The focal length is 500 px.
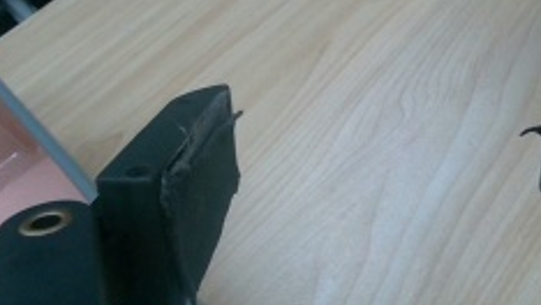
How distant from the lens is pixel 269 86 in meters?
0.322

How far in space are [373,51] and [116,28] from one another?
0.685 ft

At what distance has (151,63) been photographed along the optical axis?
37.0cm

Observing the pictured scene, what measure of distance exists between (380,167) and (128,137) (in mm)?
165

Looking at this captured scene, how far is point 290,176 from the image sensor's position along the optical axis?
0.921 ft

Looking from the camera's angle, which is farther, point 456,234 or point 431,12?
point 431,12

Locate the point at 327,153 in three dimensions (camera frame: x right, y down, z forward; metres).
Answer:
(0.032, 0.001, 0.281)

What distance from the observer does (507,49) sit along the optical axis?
0.278 m

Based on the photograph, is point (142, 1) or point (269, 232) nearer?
point (269, 232)

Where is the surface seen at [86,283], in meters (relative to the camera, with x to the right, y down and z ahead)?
(-0.021, 0.015, 0.065)

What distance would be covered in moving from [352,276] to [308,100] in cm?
11.4

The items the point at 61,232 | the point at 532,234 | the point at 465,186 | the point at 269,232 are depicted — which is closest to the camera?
the point at 61,232

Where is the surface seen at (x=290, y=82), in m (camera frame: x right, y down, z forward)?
(0.013, -0.045, 0.318)

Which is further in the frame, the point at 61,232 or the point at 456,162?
the point at 456,162

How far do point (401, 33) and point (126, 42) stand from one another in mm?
207

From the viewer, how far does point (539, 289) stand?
0.206 m

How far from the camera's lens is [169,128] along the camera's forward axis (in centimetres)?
9.2

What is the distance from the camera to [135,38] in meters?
0.392

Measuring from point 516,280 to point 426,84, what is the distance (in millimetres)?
123

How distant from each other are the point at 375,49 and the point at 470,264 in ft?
0.491

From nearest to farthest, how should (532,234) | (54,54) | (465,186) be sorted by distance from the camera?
(532,234) < (465,186) < (54,54)

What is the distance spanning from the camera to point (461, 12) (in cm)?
30.5

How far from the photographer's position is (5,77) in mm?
411
